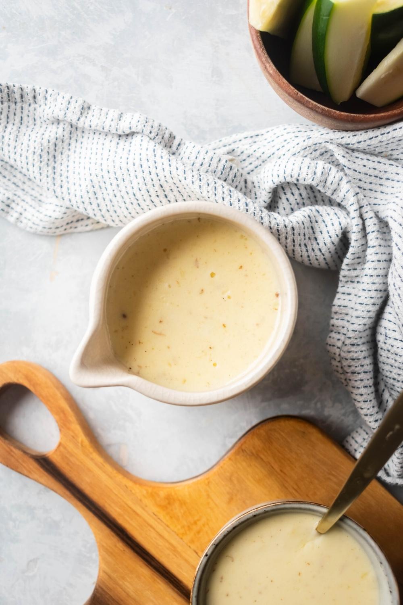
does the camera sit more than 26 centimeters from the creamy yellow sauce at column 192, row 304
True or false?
true
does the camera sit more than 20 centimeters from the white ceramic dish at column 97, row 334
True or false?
true
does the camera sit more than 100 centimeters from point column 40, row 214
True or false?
false
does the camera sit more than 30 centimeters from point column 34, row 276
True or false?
true
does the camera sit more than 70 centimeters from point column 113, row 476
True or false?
false
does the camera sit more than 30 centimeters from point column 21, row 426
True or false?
true
